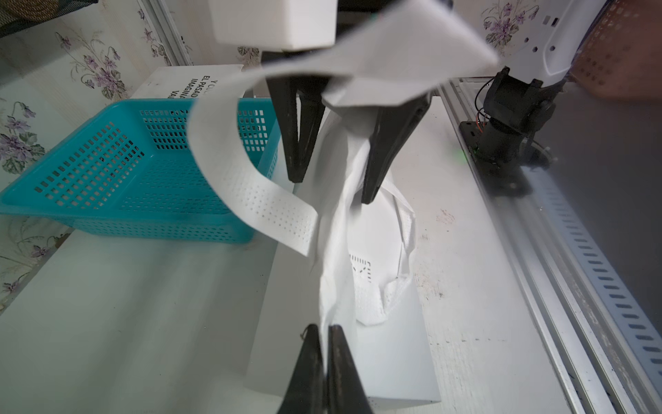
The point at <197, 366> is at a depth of 26.8 cm.
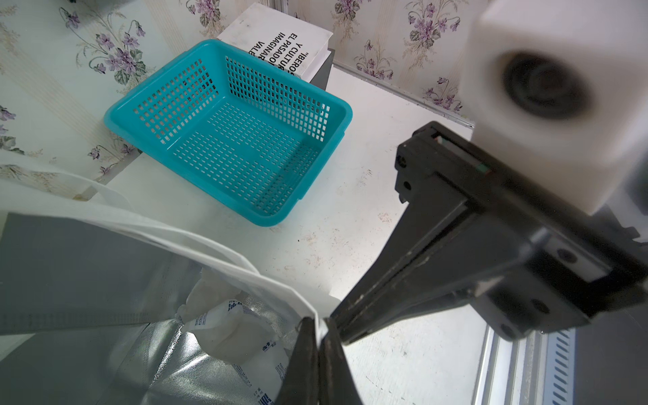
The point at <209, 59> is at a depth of 47.5 cm.
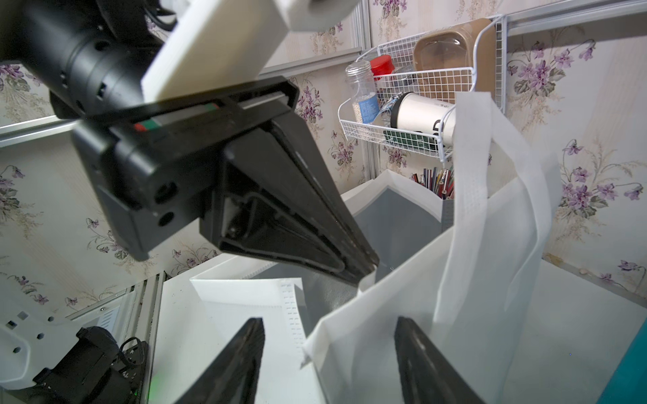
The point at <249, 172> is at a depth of 8.1 cm.
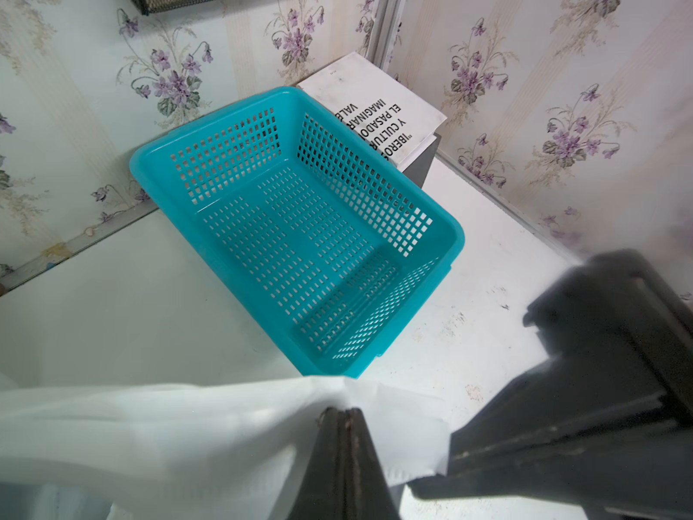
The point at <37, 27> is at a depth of 26.7 cm.
